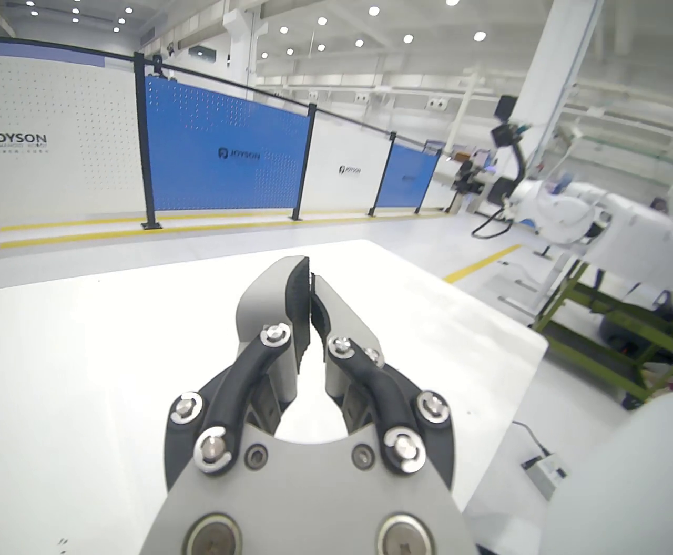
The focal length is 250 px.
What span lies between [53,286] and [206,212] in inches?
81.00

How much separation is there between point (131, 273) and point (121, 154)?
1755 millimetres

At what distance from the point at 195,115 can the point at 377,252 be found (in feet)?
6.101

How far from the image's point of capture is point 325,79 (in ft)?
19.207

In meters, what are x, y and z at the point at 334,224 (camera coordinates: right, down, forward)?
(0.183, -0.655, 2.929)

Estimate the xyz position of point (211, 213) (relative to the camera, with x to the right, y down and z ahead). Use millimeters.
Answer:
(-989, -624, 2309)

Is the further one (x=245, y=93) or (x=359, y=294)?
(x=245, y=93)

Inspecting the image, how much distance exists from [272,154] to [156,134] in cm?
96.9

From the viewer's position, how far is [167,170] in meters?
1.875

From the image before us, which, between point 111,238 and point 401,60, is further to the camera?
point 401,60

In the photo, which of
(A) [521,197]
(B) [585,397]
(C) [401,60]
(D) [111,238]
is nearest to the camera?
(A) [521,197]

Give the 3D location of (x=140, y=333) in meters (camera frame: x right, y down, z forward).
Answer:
(-0.257, 0.077, 0.354)

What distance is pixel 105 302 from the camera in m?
0.390

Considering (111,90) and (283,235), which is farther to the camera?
(283,235)

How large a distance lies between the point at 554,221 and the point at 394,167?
11.840 feet

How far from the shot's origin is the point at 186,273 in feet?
1.661

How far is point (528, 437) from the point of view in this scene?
1.028 m

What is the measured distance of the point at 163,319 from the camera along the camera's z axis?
15.20 inches

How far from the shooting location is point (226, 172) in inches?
85.21

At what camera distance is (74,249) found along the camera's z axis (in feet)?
4.823

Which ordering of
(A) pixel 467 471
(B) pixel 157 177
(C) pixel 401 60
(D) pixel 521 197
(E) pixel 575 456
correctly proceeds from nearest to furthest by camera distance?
(A) pixel 467 471 < (D) pixel 521 197 < (E) pixel 575 456 < (B) pixel 157 177 < (C) pixel 401 60

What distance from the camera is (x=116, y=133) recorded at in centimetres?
156.4

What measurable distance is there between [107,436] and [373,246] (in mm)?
794
